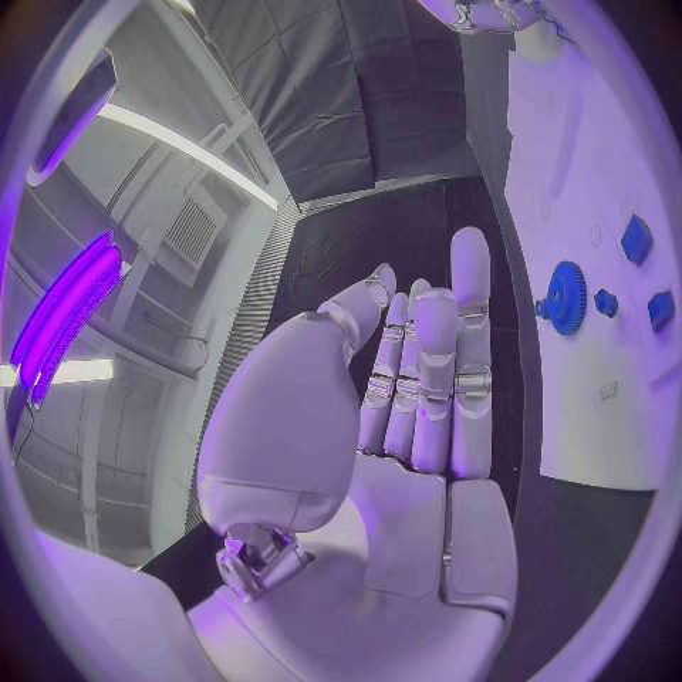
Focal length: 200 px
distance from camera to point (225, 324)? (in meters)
1.371 meters
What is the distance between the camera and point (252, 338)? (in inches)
46.0 inches
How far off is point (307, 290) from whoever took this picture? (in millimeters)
1075 millimeters
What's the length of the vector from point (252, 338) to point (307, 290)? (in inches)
17.9 inches
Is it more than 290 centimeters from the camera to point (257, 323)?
No
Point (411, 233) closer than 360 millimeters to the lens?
No
